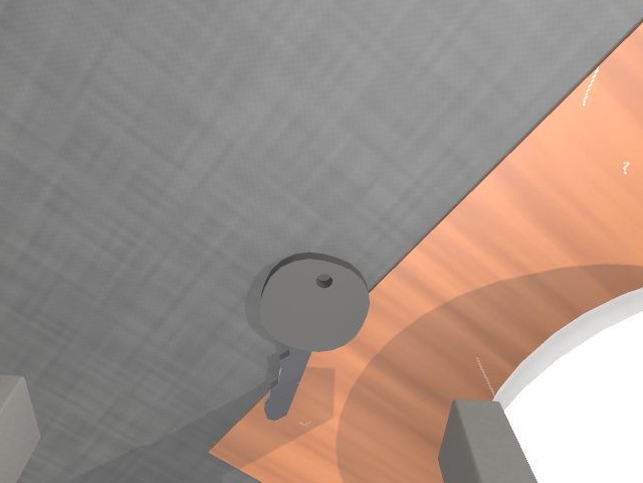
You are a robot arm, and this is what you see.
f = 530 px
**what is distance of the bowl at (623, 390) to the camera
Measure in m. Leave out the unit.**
0.148

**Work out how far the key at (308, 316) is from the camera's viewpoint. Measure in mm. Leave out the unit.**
135

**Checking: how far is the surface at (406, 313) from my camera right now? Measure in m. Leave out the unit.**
0.140

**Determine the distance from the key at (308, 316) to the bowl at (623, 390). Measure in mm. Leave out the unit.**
87

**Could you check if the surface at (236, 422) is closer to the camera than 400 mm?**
yep

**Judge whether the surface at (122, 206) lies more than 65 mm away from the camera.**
yep

